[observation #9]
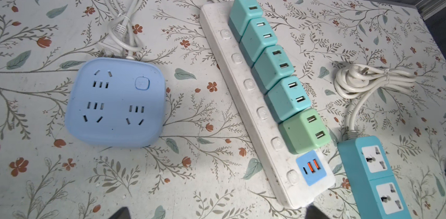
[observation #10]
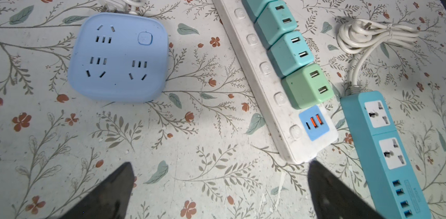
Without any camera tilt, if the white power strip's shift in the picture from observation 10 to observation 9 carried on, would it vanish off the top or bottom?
Bottom.
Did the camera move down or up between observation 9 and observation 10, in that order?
Down.
